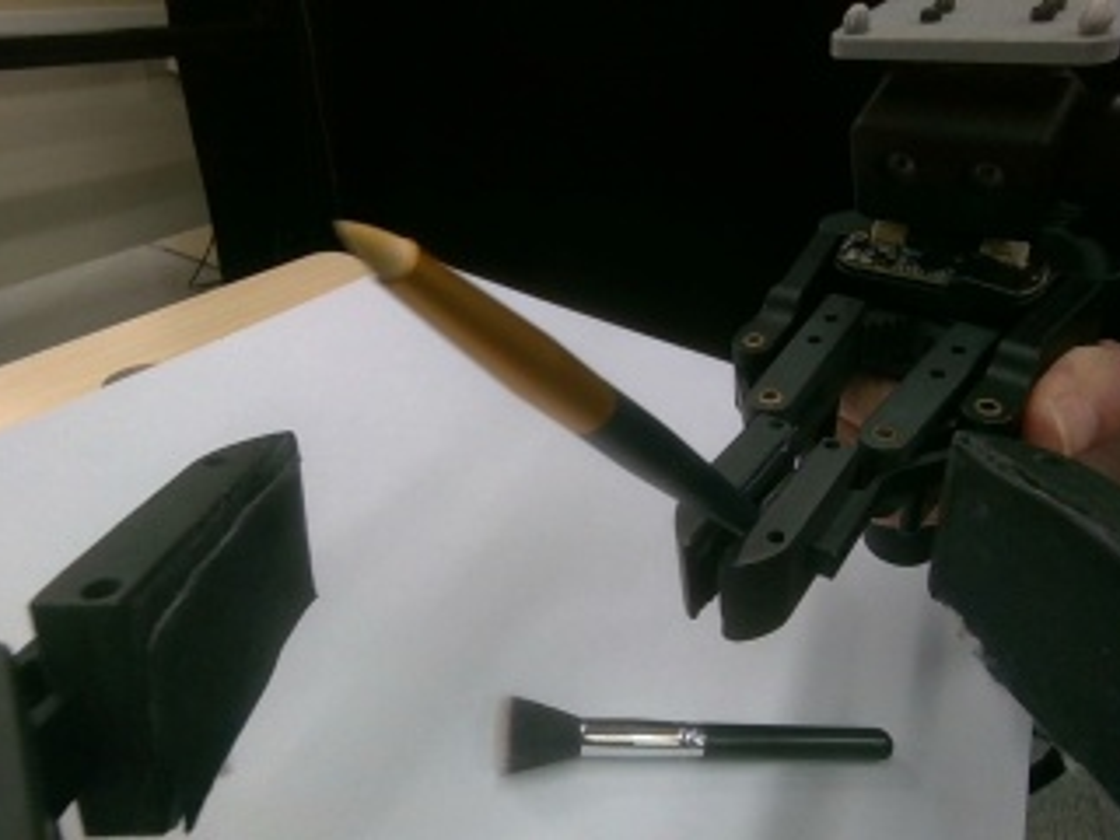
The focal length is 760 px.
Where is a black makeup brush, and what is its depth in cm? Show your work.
Location: (551, 736)
Opposite edges: (505, 735), (887, 735)
Apparent span = 887 - 505 = 382 px
Real span ~ 14.3 cm
Distance from the camera = focal length * real span / apparent span = 760 * 14.3 / 382 = 28.5 cm
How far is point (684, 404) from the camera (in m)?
0.492
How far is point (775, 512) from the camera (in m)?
0.142
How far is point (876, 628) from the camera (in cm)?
34.4
